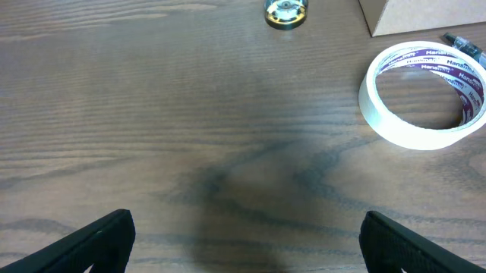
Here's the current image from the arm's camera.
Operator: What lateral offset separates the pen @ 473,50 from the gripper's fingertips? Give it in cm. Positive means left.
Robot: -19.9
Operator: From the gripper's perspective, how far above or below its aim is the pen @ 473,50? Give it in cm. Count up as positive.
Robot: 4.6
Operator: How big is the sideways gap from the hand to the white tape roll @ 430,56, and which way? Give it in cm. Positive means left.
Robot: -15.9
Operator: what is distance of the white tape roll @ 430,56 to the camera
Give it in cm.
Robot: 20.8
Operator: How far should the fingers shift up or down, in the wrist frame, to be in line with the white tape roll @ 430,56? Give it in cm. Use signs: + is up.
Robot: 4.2
